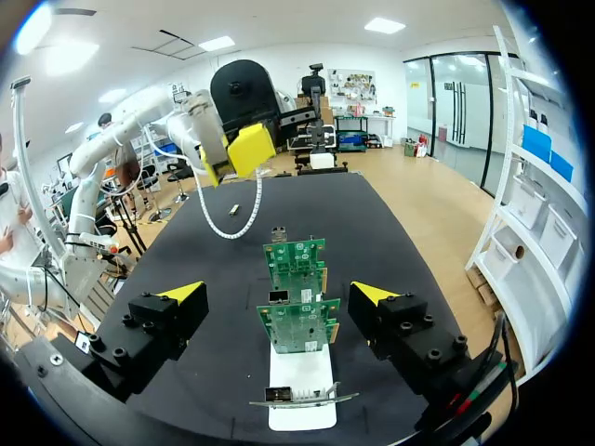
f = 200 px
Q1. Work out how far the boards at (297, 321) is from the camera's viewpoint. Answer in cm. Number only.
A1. 15

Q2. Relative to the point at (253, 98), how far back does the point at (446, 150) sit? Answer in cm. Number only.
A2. 257

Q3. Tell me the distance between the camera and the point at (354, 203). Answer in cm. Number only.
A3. 54

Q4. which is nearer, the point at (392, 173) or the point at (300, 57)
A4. point at (392, 173)

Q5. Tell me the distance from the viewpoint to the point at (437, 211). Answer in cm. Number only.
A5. 163

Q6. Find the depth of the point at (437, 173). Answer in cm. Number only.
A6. 243

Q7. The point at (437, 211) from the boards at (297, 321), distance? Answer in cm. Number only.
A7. 219

